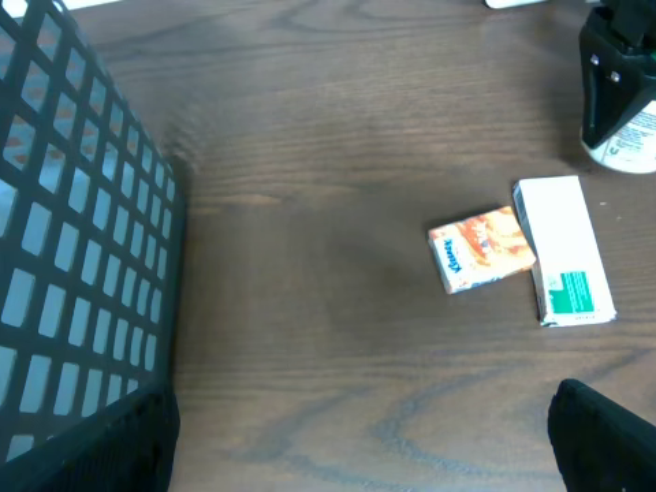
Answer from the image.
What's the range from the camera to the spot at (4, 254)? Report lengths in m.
roughly 0.214 metres
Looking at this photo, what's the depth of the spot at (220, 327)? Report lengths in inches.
roughly 15.9 inches
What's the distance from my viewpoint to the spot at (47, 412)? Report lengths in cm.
roughly 23.1 centimetres
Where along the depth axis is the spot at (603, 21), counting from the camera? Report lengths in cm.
roughly 26.5 centimetres
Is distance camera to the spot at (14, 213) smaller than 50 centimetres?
yes
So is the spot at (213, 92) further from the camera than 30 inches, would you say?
no
